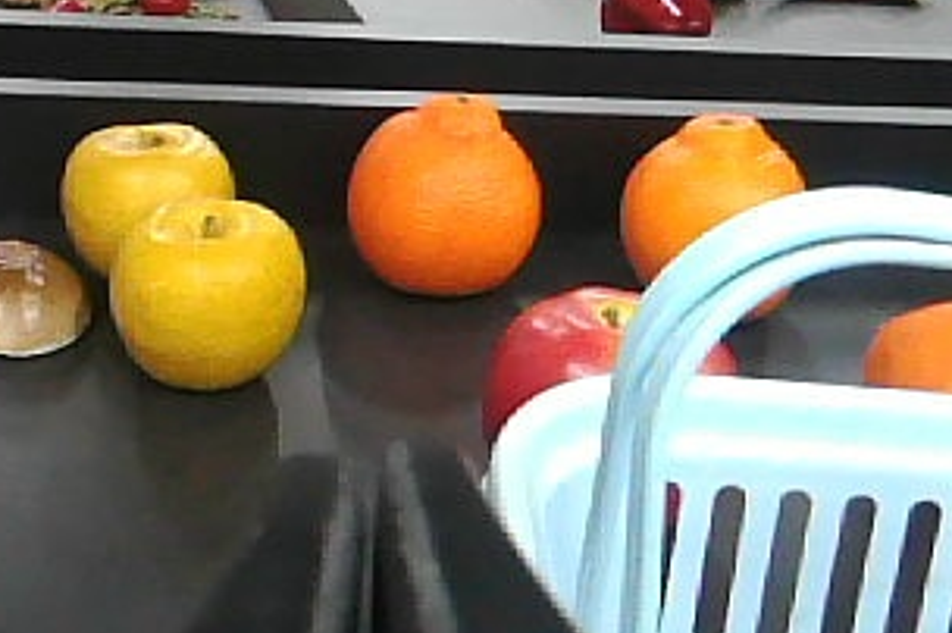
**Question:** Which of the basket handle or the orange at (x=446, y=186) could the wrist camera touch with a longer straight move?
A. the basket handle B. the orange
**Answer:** B. the orange

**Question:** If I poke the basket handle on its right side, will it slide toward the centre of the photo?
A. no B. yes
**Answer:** B. yes

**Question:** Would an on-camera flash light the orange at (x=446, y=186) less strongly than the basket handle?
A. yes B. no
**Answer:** A. yes

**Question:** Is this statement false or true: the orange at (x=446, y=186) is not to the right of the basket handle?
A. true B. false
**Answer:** A. true

